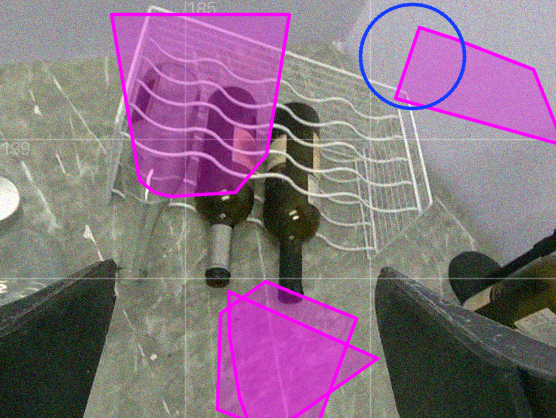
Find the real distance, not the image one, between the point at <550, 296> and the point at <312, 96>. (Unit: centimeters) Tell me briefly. ~50.7 cm
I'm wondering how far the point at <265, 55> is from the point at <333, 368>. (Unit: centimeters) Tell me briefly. Best guess: 56.4 cm.
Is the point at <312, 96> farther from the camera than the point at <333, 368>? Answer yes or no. Yes
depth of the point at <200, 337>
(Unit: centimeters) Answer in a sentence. The camera is 49.4 cm from the point at <200, 337>.
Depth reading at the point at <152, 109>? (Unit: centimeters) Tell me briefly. About 52.2 cm.
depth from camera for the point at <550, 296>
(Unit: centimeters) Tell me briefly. Looks like 47.1 cm.
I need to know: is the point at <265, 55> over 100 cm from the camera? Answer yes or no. No
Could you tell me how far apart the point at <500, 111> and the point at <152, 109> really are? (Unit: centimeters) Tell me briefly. Looks like 56.5 cm.
